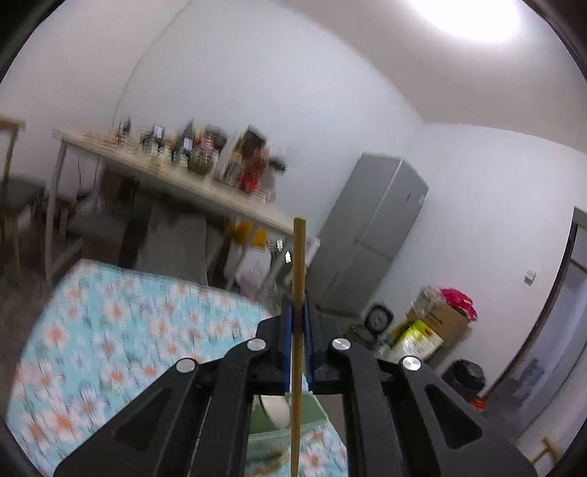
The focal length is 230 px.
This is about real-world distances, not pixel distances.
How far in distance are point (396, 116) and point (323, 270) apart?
2.071 m

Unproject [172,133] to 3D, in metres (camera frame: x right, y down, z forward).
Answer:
(-0.988, -0.929, 1.486)

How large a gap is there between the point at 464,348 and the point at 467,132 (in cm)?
229.7

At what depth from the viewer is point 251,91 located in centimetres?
168.0

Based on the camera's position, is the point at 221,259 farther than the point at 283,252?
Yes

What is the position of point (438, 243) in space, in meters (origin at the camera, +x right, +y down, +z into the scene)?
(1.405, -0.035, 1.868)

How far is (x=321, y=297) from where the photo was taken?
2083mm

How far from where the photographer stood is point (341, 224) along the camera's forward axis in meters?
2.195

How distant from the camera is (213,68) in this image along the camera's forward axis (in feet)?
4.814

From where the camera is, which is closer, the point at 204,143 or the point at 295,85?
the point at 204,143

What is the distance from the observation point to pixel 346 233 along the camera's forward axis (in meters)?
2.084

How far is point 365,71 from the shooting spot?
189.8cm

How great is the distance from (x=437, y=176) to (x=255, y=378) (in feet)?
8.812

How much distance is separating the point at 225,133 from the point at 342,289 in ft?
5.899

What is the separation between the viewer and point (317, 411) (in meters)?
0.241

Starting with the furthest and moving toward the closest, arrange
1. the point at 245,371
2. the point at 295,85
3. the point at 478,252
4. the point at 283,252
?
the point at 295,85 > the point at 478,252 > the point at 283,252 > the point at 245,371

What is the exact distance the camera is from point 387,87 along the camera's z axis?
2042 millimetres

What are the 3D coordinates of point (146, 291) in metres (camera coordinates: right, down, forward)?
(-0.348, 0.103, 0.447)

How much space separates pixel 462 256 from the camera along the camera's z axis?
1.623 m

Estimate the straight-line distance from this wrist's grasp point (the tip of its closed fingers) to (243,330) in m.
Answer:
0.451

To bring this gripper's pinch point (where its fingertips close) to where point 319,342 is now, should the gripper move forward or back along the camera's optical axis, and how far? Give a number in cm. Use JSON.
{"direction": "back", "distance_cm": 4.6}

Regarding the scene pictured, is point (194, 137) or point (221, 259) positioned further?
point (221, 259)

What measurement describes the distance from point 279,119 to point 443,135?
1.992 metres

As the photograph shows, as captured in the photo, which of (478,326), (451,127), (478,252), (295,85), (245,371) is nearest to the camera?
(245,371)

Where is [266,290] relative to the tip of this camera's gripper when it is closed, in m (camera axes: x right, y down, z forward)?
(-0.123, 0.159, 0.872)

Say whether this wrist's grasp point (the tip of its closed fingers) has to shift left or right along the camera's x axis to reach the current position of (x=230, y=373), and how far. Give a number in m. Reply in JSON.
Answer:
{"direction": "left", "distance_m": 0.020}

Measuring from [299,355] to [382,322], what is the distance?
184.5 centimetres
